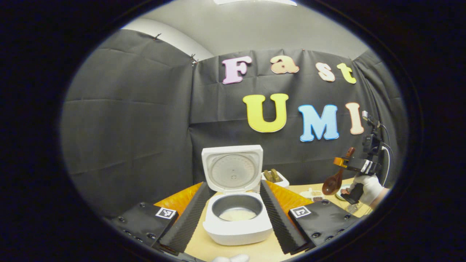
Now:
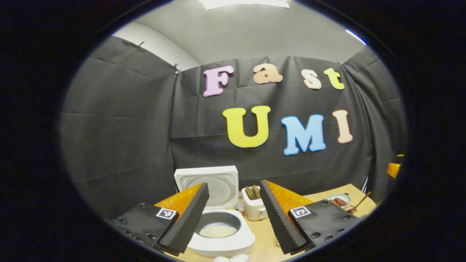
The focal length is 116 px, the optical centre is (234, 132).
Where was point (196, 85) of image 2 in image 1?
[215, 74]
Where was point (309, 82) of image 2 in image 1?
[324, 74]
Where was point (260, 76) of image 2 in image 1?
[278, 67]
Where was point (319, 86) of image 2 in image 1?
[332, 78]
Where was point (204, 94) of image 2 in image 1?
[224, 82]
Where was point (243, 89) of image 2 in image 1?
[261, 78]
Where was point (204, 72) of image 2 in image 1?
[223, 61]
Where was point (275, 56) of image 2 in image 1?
[290, 49]
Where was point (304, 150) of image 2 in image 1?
[319, 137]
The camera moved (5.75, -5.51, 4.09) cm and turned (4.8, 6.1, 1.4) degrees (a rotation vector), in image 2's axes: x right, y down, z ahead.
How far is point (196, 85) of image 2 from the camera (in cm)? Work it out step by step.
In image 1: (215, 74)
Lens distortion: too large to triangulate
Depth ≈ 102.5 cm
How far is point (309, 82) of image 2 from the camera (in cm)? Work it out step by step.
In image 1: (324, 74)
Lens distortion: too large to triangulate
Depth ≈ 79.6 cm
